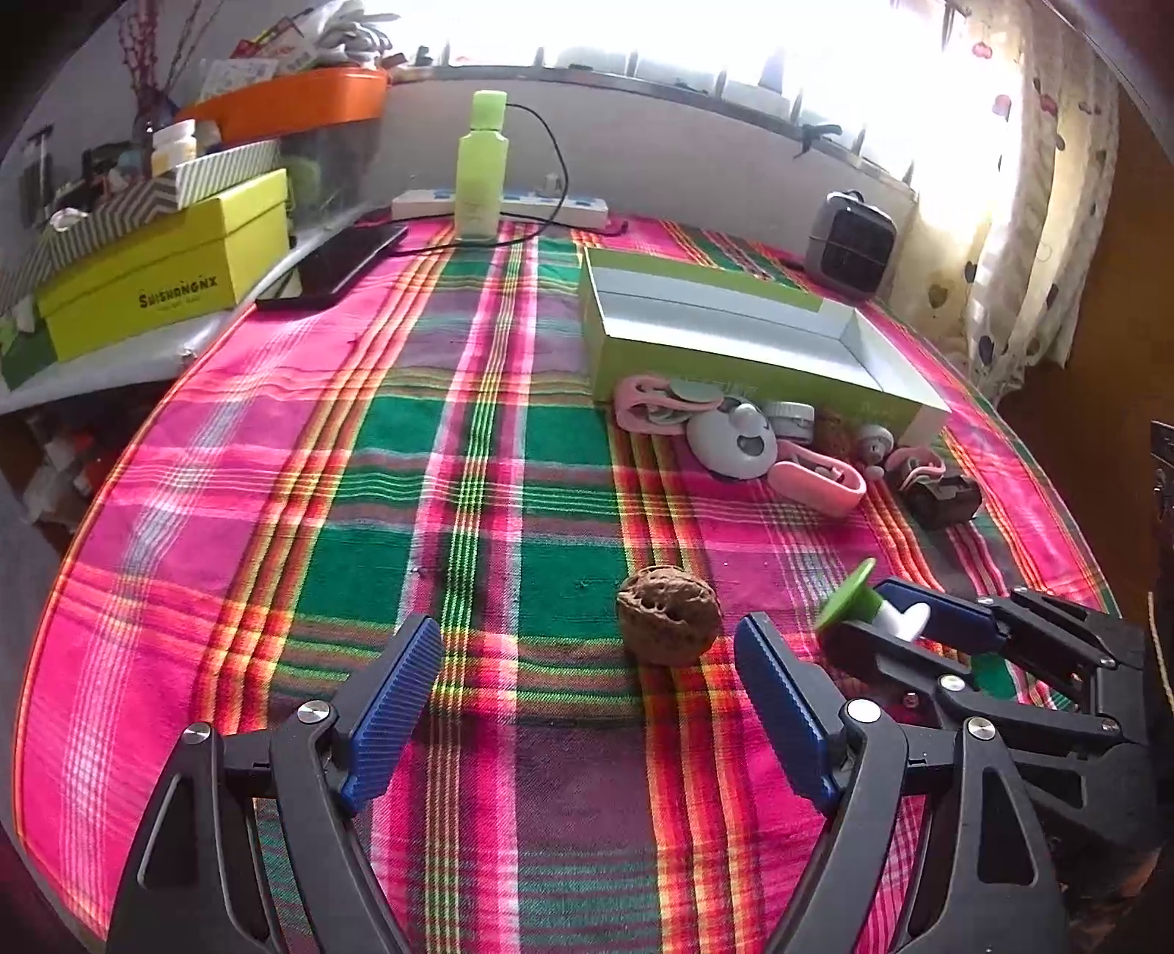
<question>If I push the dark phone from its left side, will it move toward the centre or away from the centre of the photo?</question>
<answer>Toward the centre.</answer>
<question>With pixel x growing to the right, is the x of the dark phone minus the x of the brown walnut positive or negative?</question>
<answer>Negative.</answer>
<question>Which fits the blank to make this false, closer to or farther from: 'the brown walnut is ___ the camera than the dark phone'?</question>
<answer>Farther from.</answer>
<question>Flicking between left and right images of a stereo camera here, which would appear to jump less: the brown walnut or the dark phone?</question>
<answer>The dark phone.</answer>
